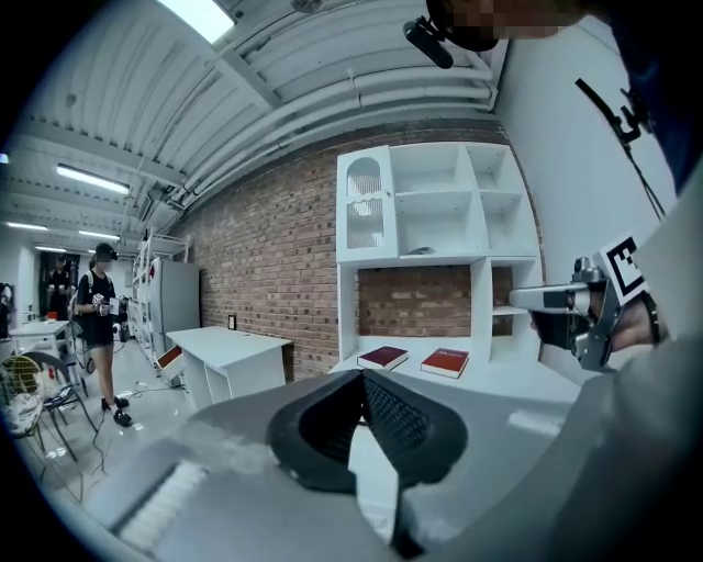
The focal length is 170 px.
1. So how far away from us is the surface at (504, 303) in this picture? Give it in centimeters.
75.1 centimeters
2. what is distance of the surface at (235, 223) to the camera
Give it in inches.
57.5 inches
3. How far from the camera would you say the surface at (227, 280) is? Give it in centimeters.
145.2 centimeters
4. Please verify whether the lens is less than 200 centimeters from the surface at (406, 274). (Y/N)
Y
